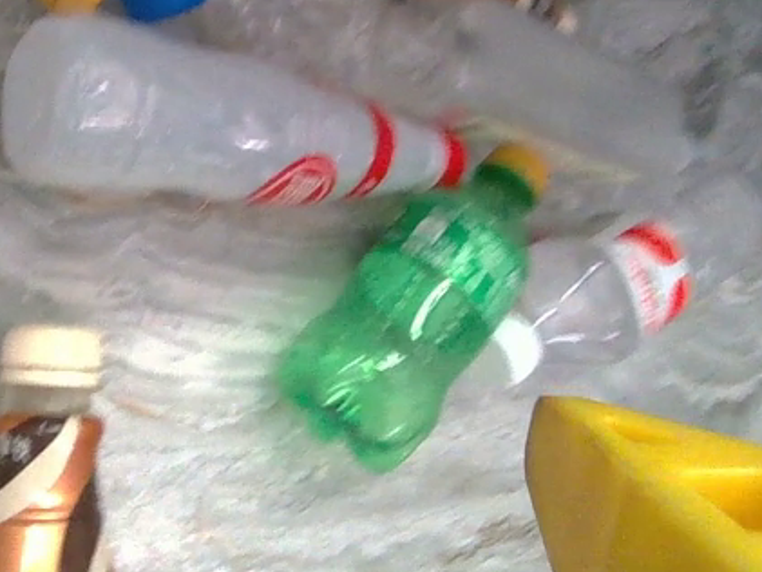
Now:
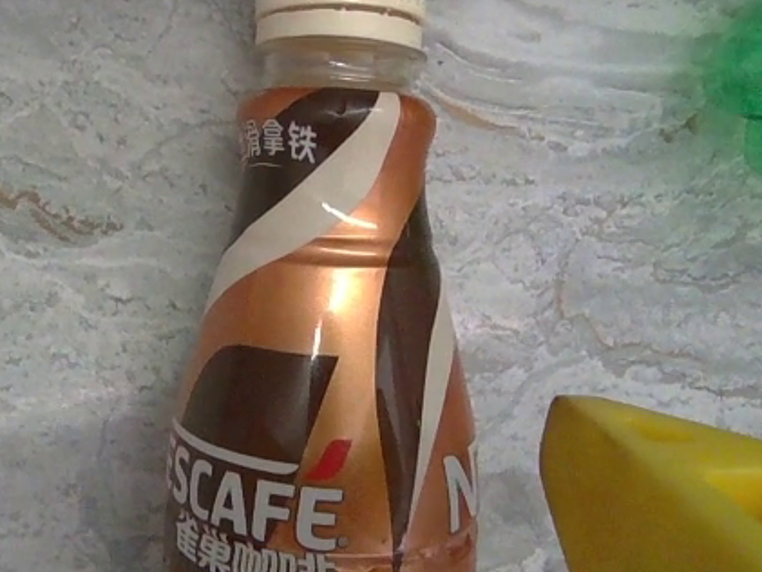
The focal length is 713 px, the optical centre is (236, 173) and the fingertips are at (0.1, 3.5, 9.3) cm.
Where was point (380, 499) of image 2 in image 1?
out of view
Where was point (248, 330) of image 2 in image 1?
out of view
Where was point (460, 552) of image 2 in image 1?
out of view
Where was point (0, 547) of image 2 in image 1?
out of view
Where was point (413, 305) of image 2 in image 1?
[82, 545]
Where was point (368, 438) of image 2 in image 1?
out of view
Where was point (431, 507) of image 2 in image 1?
out of view
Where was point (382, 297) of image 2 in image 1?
[64, 542]
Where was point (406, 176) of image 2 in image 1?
[82, 466]
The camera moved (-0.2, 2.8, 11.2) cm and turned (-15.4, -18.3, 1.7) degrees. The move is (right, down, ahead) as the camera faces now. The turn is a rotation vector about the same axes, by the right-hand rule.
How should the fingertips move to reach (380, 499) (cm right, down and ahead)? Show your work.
In image 1: out of view, so can't triangulate
Estimated depth ≈ 10.9 cm
Right of the camera = (x − centre x) × depth ÷ focal length = (380 − 236) × 10.9 ÷ 713 = 2.2 cm
Down from the camera = (y − centre y) × depth ÷ focal length = (499 − 173) × 10.9 ÷ 713 = 5.0 cm
From the fingertips = (right, down, depth) − fingertips = (2.2, 5.0, 10.9) − (0.1, 3.5, 9.3) = (2.1, 1.5, 1.6) cm
Between the fingers? no
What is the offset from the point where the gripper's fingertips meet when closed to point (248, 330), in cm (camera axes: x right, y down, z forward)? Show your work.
In image 1: out of view, so can't triangulate
Estimated depth ≈ 11.9 cm
Right of the camera = (x − centre x) × depth ÷ focal length = (248 − 236) × 11.9 ÷ 713 = 0.2 cm
Down from the camera = (y − centre y) × depth ÷ focal length = (330 − 173) × 11.9 ÷ 713 = 2.6 cm
From the fingertips = (right, down, depth) − fingertips = (0.2, 2.6, 11.9) − (0.1, 3.5, 9.3) = (0.1, -0.9, 2.6) cm
Between the fingers? no
